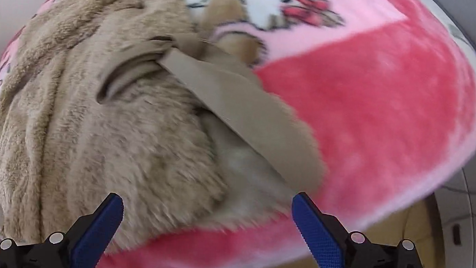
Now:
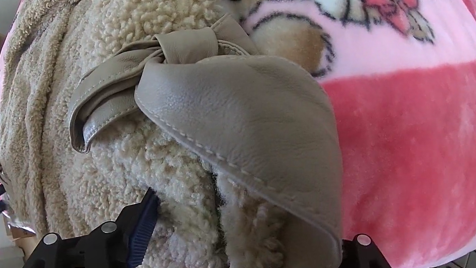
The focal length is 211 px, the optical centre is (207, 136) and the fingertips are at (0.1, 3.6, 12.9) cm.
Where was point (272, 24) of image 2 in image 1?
[223, 39]
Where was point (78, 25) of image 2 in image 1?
[78, 60]
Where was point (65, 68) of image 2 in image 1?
[67, 93]
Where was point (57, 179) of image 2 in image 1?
[57, 181]
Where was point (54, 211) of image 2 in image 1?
[52, 211]
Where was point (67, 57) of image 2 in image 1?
[68, 85]
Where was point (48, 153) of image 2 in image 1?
[49, 161]
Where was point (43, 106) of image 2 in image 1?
[45, 124]
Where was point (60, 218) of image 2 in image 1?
[59, 214]
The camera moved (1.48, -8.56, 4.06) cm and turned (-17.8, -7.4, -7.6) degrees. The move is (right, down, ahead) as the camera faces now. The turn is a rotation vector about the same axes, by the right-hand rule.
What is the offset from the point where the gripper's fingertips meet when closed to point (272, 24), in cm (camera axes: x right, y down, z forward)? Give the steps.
Match in image 1: (223, 39)
Lens distortion: significant, but it mostly cancels in the depth
With the camera's turn undone = (223, 39) rotated by (17.8, 7.4, 7.6) degrees = (279, -55)
Disparity in y = -55 − 24 = -79 px
Pixels from centre = -55 − 136 = -191 px
Depth = (focal length × move down − pixels from centre × move ahead) / disparity = (211 × (-8.56) − (-191) × 4.06) / (-79) = (-1806.16 − (-775.46)) / (-79) = -1030.7 / (-79) = 13.0 cm
Right of the camera ≈ 4.6 cm
Down from the camera ≈ -8.0 cm
Offset = (right, down, depth) − fingertips = (4.6, -8.0, 13.0) − (0.1, 3.6, 12.9) = (4.5, -11.6, 0.1) cm
If I closed now, would that point be between the fingertips? no
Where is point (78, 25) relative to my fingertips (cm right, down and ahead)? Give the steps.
Match in image 1: (78, 60)
Lens distortion: too large to triangulate
Estimated depth ≈ 20.8 cm
Right of the camera ≈ -16.8 cm
Down from the camera ≈ -14.5 cm
Offset = (right, down, depth) − fingertips = (-16.8, -14.5, 20.8) − (0.1, 3.6, 12.9) = (-16.9, -18.1, 7.9) cm
If I closed now, would that point be between the fingertips? no
